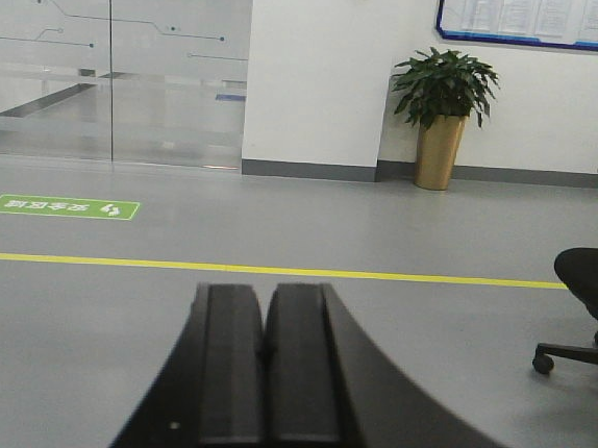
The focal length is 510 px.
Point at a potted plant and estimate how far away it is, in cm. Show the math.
Pixel: (446, 85)
Opposite edges: (414, 177), (455, 51)
Size in pixels = √((455 − 414)² + (177 − 51)²) = 133 px
Real size ≈ 91.5 cm
Depth = focal length × real size ÷ size in pixels = 510 × 91.5 ÷ 133 = 350.9 cm
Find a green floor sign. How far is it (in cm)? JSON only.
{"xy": [8, 203], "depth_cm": 277.1}
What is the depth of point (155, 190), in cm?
316.4
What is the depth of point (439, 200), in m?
3.401
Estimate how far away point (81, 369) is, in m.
1.540
